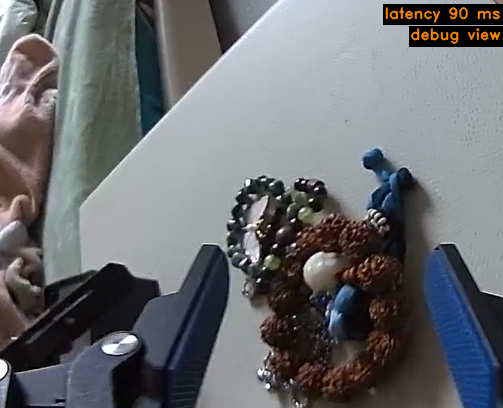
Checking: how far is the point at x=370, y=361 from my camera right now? About 19.3 centimeters.
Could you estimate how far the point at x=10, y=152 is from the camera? The depth is 61.5 centimeters.
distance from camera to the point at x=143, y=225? 38.7 centimeters.
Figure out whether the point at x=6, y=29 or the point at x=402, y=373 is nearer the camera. The point at x=402, y=373 sits closer.
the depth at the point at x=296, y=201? That's 25.7 centimeters.
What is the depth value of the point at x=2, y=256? About 54.5 centimeters from the camera.
